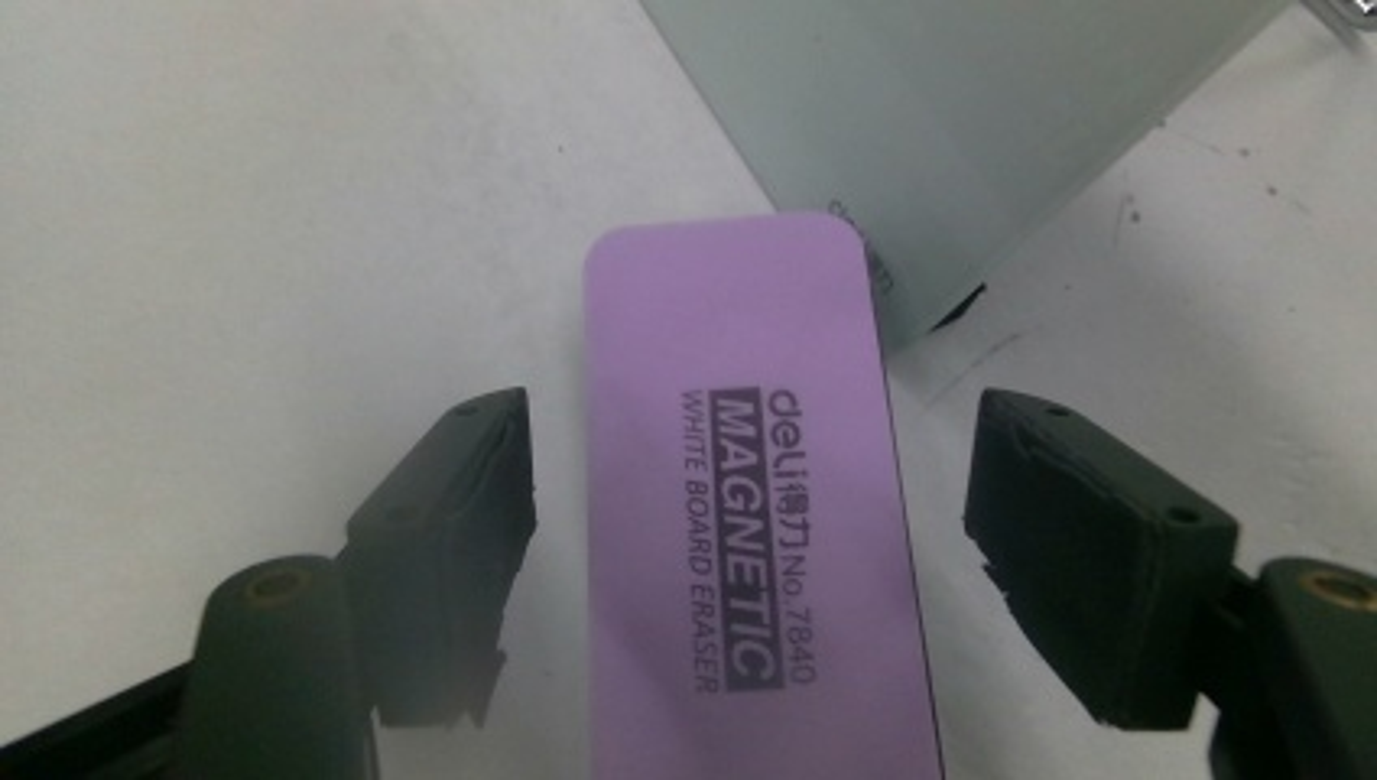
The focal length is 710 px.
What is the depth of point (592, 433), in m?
0.116
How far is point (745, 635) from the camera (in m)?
0.105
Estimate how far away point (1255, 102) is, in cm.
16.3
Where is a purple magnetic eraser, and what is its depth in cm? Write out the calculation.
Location: (761, 661)
Endpoints: (592, 501), (900, 496)
Size in the image = √((900 - 592)² + (501 - 496)²) = 308 px
Real size ≈ 4.8 cm
Depth = focal length · real size / size in the image = 710 · 4.8 / 308 = 11.1 cm
